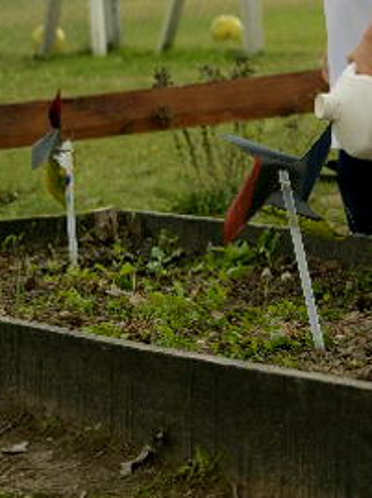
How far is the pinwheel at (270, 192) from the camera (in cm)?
367.6
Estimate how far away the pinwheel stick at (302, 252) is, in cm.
365.6
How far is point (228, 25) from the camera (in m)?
17.391
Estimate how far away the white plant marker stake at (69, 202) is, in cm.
481.2
